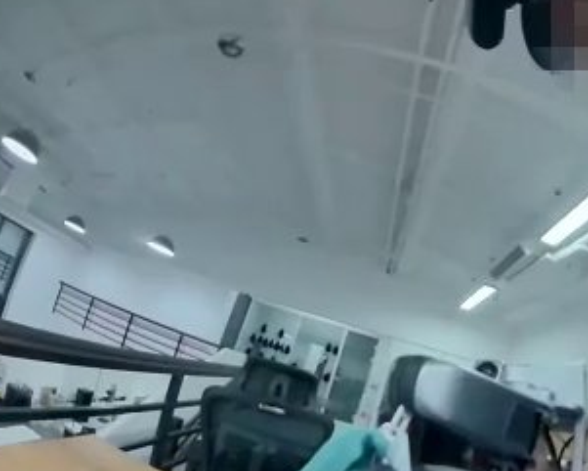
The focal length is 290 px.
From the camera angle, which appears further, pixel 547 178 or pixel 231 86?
pixel 231 86

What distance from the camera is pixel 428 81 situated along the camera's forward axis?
226.9 centimetres

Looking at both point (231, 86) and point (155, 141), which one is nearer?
point (231, 86)

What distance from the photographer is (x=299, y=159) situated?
390.6 cm

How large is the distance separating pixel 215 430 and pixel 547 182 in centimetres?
342.9

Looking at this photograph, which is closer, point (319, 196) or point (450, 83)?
point (450, 83)

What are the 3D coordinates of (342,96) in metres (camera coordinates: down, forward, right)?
(-1.364, 2.903, 0.403)

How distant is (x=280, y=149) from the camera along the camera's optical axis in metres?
3.894

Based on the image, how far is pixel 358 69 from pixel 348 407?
5514 millimetres

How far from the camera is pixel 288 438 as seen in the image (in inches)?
38.74

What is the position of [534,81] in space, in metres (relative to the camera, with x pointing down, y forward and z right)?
(-1.334, 1.749, 1.661)

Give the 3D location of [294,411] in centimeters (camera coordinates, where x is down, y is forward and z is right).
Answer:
(63.1, 97.9, -3.5)

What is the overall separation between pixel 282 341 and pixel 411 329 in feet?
8.750

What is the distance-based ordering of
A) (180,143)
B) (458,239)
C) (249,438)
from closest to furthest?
(249,438) → (458,239) → (180,143)

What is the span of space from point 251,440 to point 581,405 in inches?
45.94

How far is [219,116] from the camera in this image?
374.4 centimetres

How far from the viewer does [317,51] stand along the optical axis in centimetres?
259.6

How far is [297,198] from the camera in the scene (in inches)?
186.21

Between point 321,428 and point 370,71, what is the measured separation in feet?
8.965

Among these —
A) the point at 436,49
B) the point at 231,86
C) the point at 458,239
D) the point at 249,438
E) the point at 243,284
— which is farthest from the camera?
the point at 243,284

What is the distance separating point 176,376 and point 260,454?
58.7 cm

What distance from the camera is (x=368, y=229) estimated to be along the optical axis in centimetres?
476.7

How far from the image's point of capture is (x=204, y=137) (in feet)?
13.851
